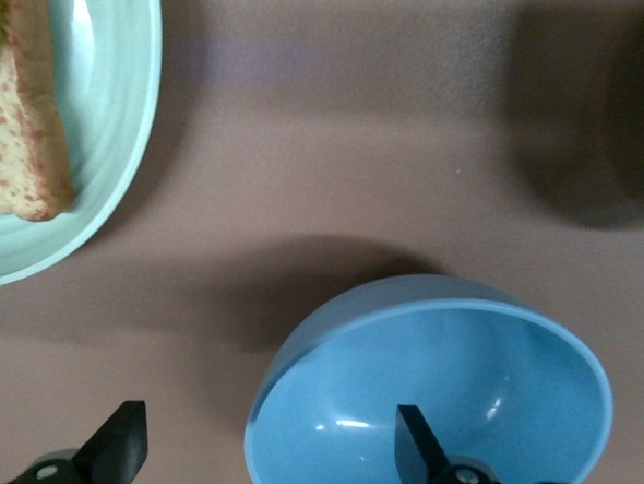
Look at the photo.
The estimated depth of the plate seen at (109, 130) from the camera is 14.9 cm.
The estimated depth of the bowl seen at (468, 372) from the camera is 19.9 cm.
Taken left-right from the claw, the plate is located 5.7 cm to the left.
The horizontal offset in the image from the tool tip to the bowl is 9.1 cm to the right.
